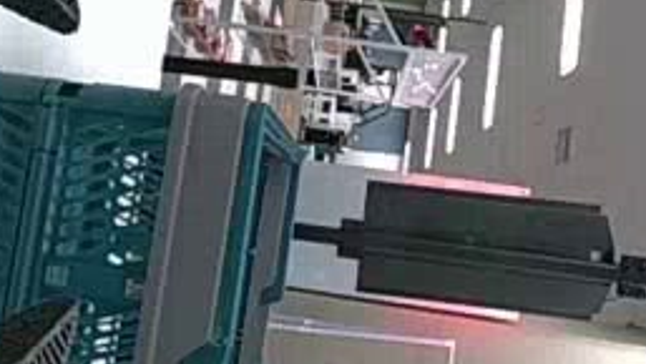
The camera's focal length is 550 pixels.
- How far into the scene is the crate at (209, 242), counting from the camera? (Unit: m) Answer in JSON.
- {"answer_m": 0.334}
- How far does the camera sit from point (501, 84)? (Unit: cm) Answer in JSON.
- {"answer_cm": 621.4}
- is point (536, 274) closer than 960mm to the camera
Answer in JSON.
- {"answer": false}
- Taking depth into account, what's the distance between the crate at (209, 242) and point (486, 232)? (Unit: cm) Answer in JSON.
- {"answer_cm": 137.3}
